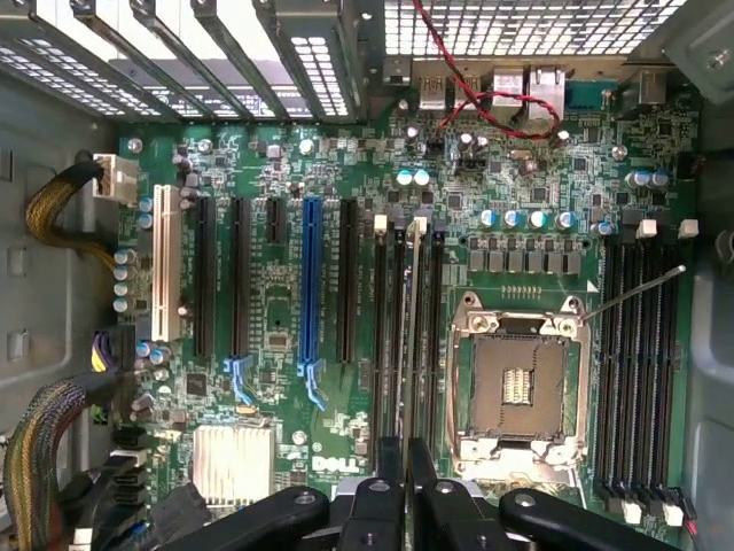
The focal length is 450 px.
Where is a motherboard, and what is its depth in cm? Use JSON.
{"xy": [276, 334], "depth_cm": 25.8}
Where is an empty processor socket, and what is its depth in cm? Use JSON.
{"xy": [517, 385], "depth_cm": 25.0}
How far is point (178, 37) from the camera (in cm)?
16.2
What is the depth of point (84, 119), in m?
0.24
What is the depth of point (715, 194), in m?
0.23
